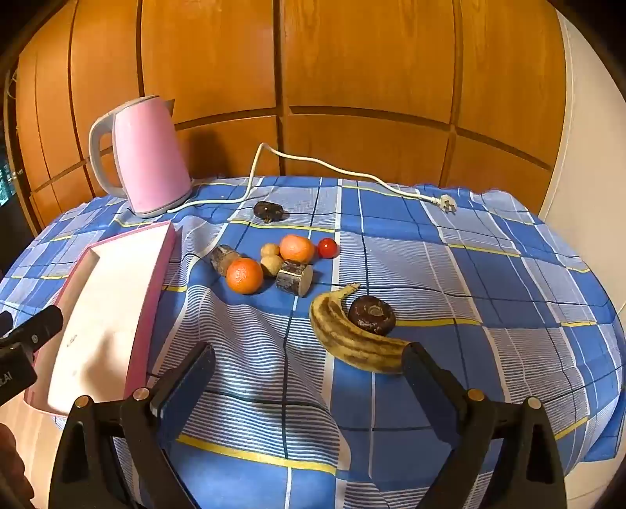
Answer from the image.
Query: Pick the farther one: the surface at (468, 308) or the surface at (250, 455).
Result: surface at (468, 308)
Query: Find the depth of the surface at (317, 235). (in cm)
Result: 33.9
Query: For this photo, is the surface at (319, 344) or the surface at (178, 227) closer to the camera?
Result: surface at (319, 344)
